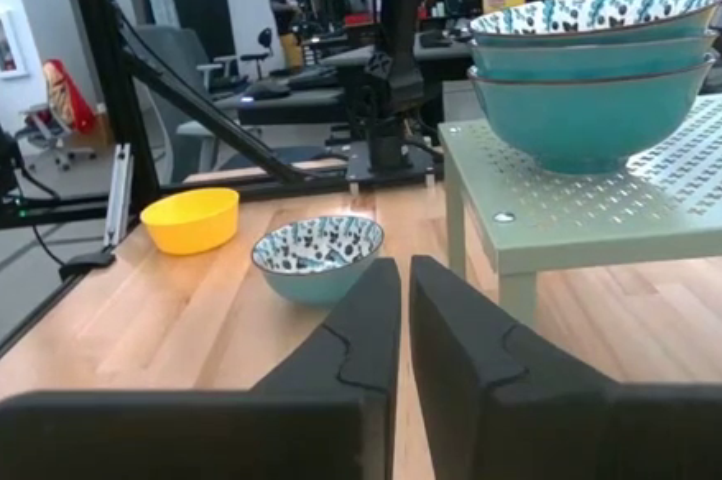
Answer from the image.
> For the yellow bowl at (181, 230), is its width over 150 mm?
No.
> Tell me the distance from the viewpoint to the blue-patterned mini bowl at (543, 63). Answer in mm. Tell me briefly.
Close to 237 mm.
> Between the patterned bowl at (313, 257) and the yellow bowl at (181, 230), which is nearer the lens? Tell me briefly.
The nearer one is the patterned bowl.
